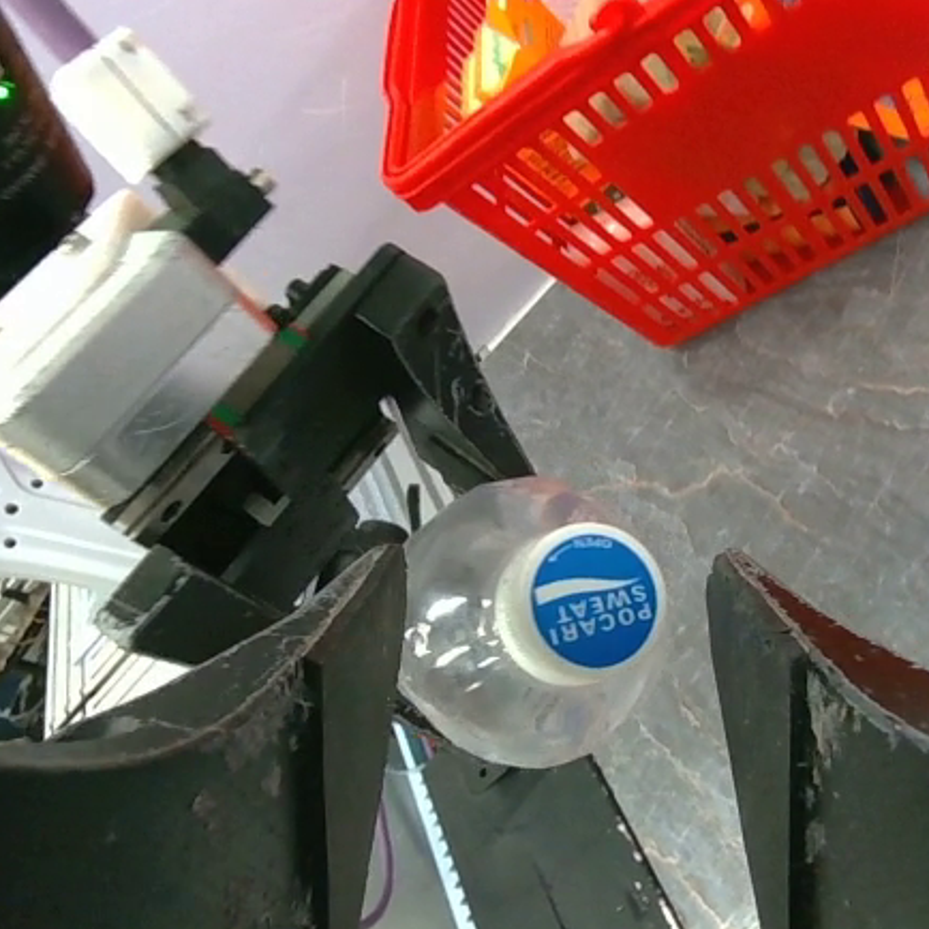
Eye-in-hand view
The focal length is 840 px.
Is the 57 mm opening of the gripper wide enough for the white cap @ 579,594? yes
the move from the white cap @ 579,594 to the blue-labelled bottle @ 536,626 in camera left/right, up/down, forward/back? 8 mm left, then 5 mm down, then 3 mm back
